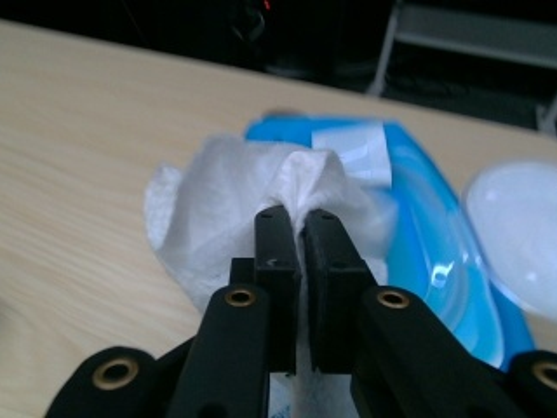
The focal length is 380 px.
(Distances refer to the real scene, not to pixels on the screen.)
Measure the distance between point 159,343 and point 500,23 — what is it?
1795mm

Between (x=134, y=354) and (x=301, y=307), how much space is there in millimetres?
39

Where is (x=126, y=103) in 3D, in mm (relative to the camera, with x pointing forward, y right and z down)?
(370, -153, -106)

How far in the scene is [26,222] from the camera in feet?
0.81

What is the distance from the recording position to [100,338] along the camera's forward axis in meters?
0.19

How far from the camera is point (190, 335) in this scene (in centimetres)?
20.0

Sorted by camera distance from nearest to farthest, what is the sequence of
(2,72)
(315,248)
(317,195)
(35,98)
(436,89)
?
(315,248), (317,195), (35,98), (2,72), (436,89)

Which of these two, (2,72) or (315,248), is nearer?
(315,248)

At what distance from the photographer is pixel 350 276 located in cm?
7.3

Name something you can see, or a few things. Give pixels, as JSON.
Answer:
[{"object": "white wipe", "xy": [227, 201]}, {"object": "pack", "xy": [432, 235]}]

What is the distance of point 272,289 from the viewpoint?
0.244ft

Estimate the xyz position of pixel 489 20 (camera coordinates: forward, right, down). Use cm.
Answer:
(151.6, 82.2, -73.7)

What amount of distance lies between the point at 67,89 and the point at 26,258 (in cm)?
23.3

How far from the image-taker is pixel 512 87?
6.293 feet

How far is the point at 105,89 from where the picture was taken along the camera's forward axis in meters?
0.39

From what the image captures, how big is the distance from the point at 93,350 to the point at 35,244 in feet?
0.30

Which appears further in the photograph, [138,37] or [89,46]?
[138,37]

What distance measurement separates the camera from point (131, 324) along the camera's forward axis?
201 millimetres
